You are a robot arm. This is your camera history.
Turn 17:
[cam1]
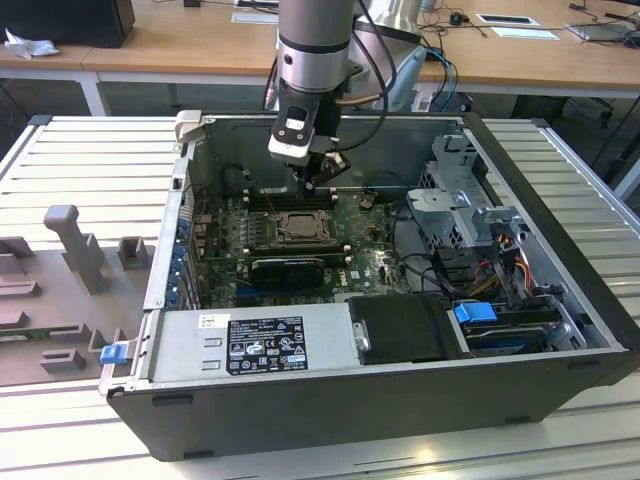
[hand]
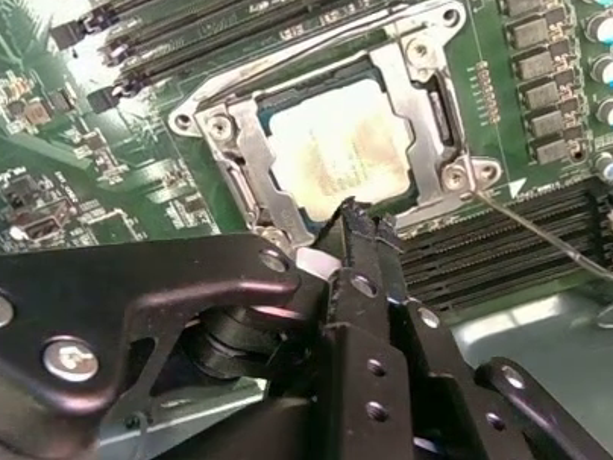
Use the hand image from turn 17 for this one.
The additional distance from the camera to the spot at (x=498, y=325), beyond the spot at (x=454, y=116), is 45 mm.
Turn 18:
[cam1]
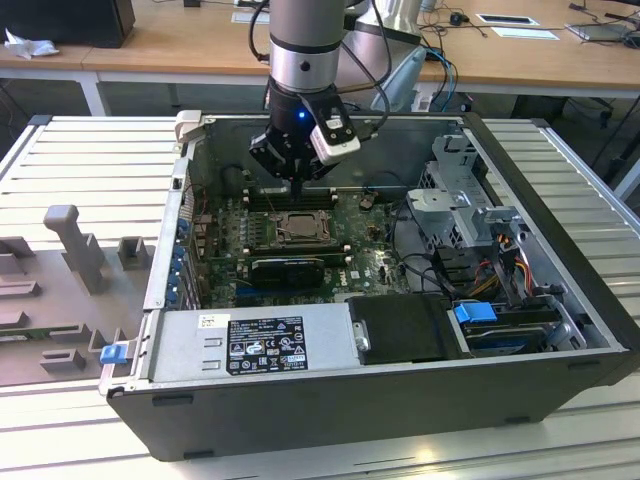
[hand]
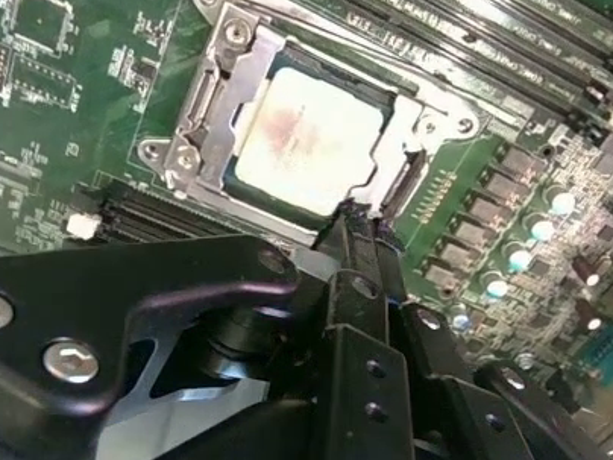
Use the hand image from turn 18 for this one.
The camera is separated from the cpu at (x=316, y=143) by 204 mm.
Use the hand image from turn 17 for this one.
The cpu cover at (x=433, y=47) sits 194 mm from the camera.
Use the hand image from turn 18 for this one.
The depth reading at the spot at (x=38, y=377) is 65 mm.
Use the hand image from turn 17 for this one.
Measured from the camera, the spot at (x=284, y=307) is 112 mm away.
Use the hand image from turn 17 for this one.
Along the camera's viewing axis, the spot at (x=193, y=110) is 206 mm out.
